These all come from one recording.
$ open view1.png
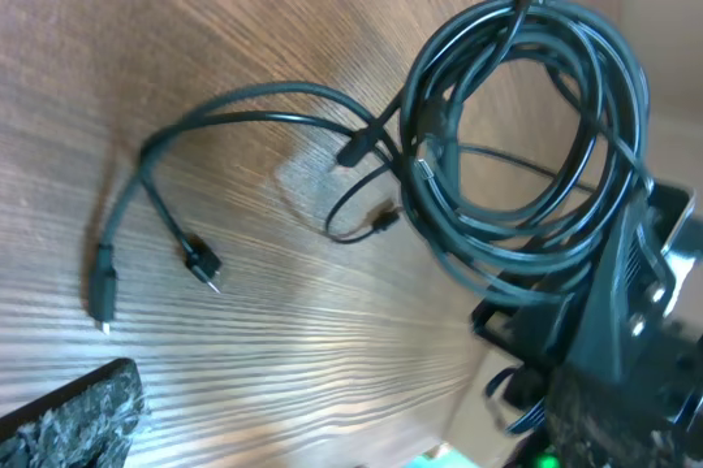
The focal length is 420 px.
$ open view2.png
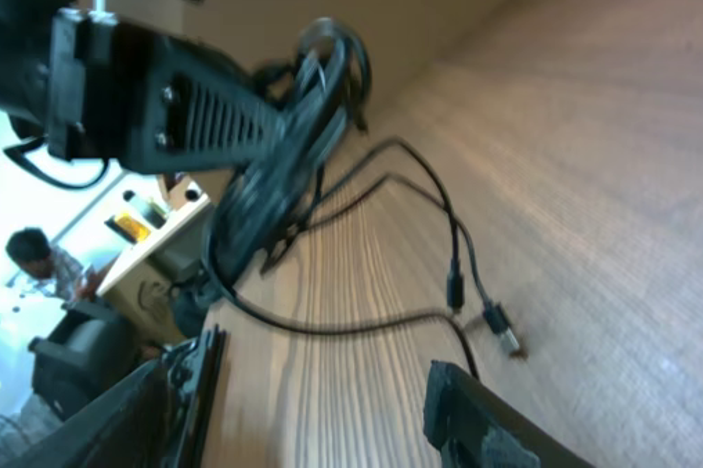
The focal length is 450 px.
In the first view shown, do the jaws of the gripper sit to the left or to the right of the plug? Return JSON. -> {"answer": "right"}
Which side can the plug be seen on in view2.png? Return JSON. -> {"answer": "right"}
